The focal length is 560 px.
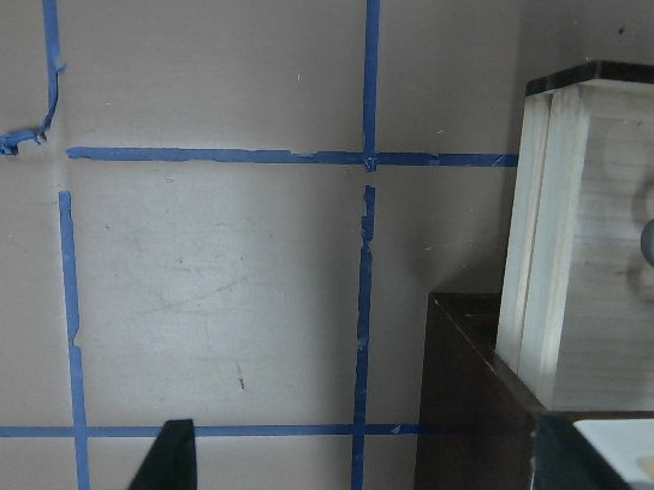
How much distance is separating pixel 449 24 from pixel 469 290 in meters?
0.214

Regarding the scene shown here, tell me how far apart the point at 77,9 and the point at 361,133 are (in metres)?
0.230

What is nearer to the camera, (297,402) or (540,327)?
(540,327)

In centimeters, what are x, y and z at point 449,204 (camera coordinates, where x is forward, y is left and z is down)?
(45.5, -9.9, -3.3)

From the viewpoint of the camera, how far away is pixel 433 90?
0.434 metres

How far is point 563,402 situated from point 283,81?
29.9 centimetres

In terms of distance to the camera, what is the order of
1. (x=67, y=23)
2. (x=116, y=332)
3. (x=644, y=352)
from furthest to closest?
(x=116, y=332), (x=67, y=23), (x=644, y=352)

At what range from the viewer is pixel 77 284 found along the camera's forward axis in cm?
44.9

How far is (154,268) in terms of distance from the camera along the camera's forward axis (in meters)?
0.450

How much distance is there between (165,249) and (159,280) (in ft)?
0.088

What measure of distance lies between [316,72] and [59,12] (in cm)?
19.4

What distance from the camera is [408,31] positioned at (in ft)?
1.387

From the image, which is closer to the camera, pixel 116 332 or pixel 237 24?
pixel 237 24

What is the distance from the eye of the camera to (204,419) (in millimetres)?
482

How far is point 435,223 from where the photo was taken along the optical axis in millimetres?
458

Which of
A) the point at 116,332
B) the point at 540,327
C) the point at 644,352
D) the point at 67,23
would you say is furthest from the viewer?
the point at 116,332

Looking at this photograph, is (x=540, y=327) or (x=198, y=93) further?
(x=198, y=93)

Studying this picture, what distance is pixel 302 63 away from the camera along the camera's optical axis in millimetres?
423

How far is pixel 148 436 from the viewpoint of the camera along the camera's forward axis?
1.581 ft

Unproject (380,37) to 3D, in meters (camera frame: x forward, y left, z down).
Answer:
(0.423, -0.041, -0.158)

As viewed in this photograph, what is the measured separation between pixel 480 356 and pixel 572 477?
0.243m

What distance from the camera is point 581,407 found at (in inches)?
14.26

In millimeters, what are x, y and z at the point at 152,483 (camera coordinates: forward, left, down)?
(115, 36, 49)
